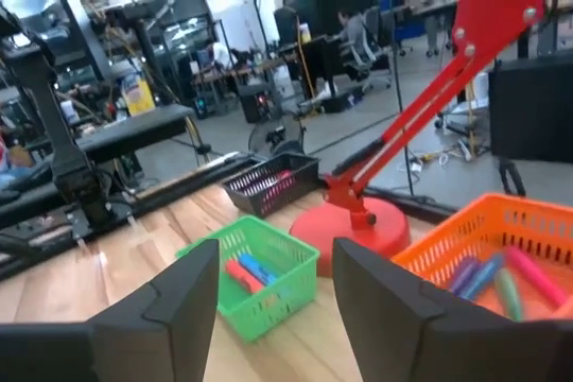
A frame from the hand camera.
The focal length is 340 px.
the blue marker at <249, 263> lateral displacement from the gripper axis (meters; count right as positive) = -0.005
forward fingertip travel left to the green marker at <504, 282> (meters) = 0.158
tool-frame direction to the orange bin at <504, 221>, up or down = down
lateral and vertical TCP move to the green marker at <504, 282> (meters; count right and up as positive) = [0.219, -0.124]
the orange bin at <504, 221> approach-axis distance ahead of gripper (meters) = 0.209
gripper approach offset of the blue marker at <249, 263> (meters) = 0.276
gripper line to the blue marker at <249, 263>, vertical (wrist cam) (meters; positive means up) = -0.177
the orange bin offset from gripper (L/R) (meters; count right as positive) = 0.245
